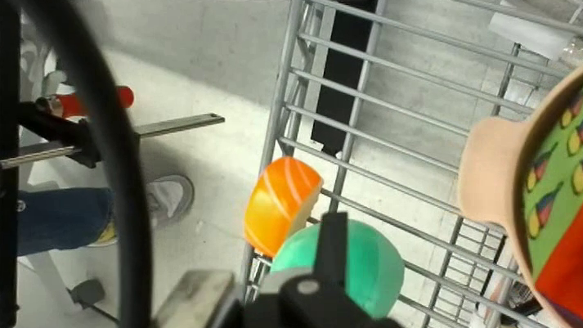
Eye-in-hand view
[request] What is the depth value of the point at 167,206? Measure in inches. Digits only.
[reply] 53.9
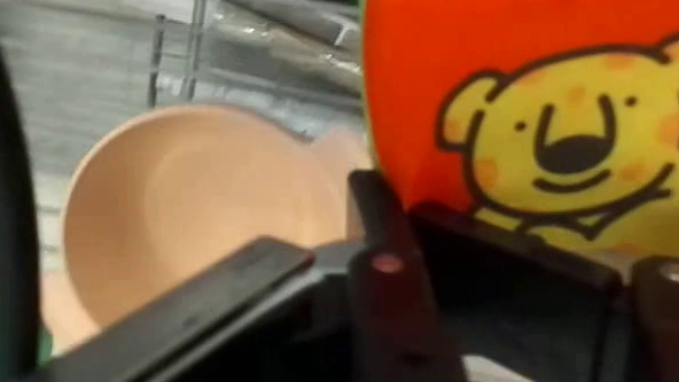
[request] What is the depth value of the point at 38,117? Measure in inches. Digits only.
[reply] 42.9
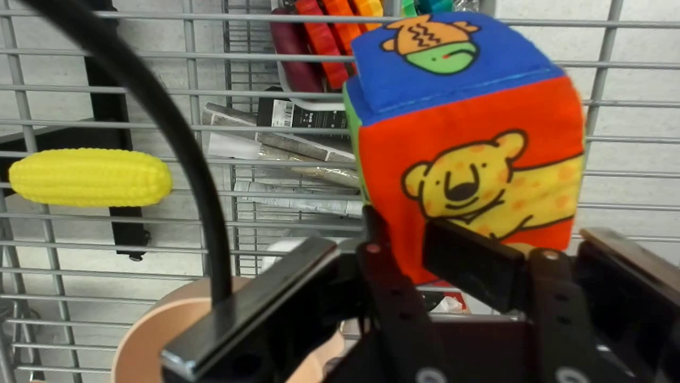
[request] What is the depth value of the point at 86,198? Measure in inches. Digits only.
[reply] 8.6
